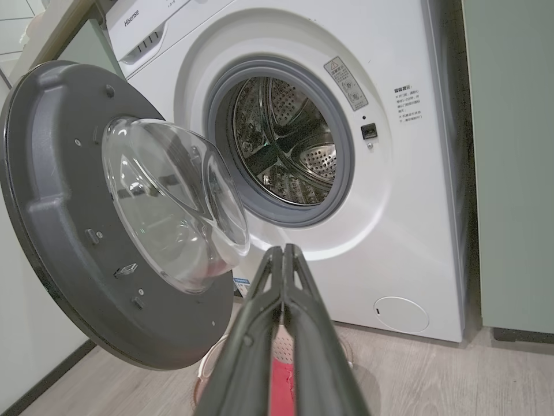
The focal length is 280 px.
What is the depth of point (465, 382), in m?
0.52
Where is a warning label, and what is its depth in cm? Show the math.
Pixel: (341, 75)
Opposite edges: (331, 60), (362, 106)
Size in pixels = sqrt((362 - 331)^2 + (106 - 60)^2) = 55 px
Real size: about 8.2 cm
Distance from the camera = focal length * real size / size in pixels = 280 * 8.2 / 55 = 41.7 cm
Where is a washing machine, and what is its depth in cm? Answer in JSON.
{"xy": [308, 82], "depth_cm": 44.3}
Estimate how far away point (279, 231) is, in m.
0.67
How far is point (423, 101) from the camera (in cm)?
36.9
